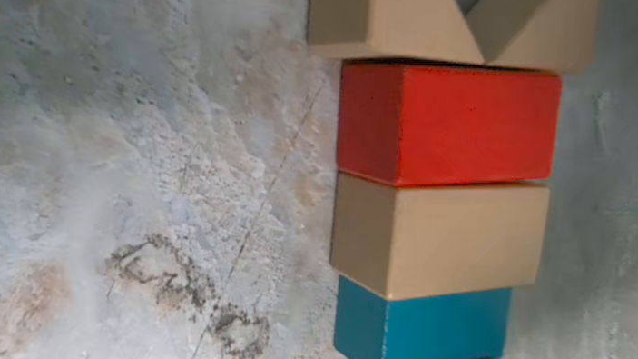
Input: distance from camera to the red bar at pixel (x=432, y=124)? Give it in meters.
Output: 0.161 m
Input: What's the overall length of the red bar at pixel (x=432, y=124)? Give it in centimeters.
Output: 6.5 cm
